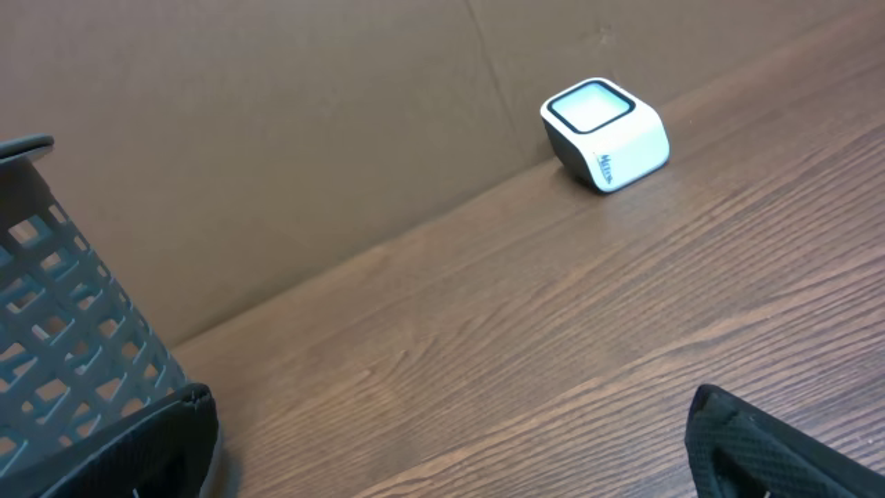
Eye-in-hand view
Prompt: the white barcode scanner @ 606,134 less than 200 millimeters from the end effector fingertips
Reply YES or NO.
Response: NO.

